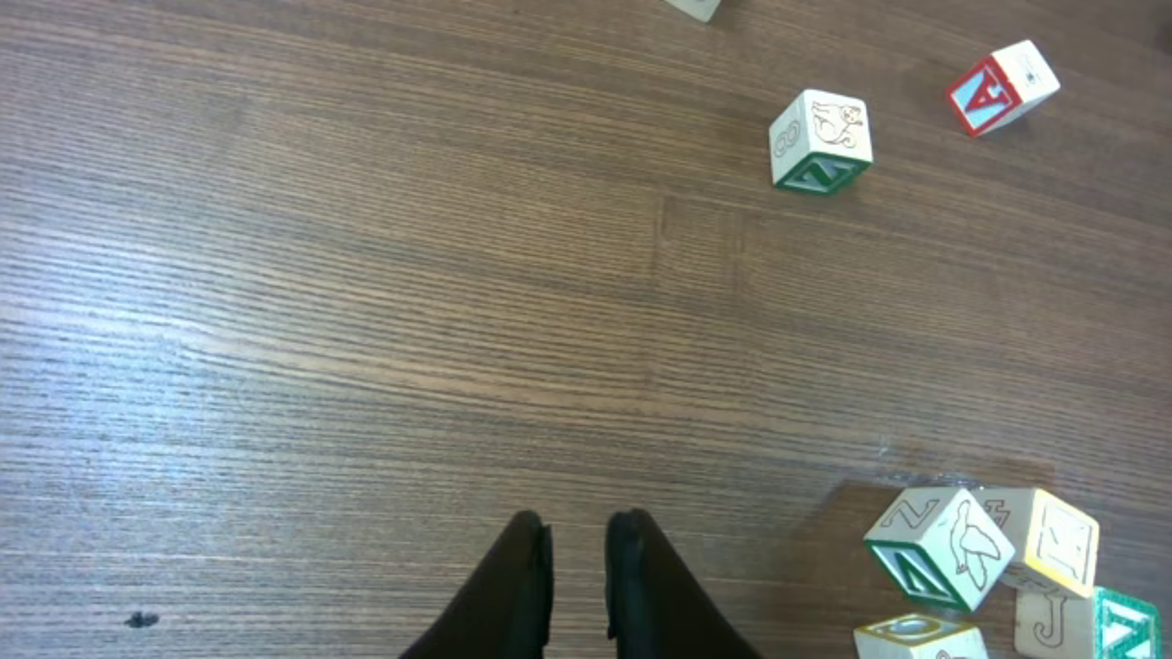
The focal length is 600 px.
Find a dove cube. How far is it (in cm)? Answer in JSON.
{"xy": [938, 542], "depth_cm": 20.1}
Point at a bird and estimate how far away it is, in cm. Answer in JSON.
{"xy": [975, 548], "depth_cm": 20.4}
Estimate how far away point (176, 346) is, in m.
0.188
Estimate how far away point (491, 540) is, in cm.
19.5
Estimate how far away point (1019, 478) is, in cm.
25.3
